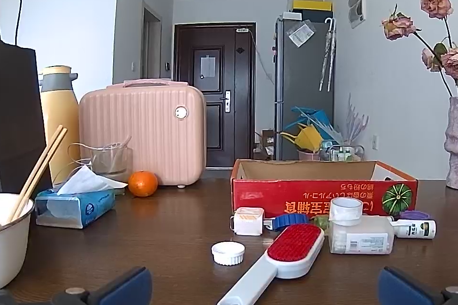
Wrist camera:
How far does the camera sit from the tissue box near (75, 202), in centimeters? 51.3 cm
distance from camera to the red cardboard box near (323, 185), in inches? 22.9 in
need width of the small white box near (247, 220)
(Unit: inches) 1.7 in
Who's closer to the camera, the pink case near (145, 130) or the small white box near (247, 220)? the small white box
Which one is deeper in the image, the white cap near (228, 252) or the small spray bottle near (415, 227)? the small spray bottle
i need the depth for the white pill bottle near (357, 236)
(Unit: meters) 0.446 m
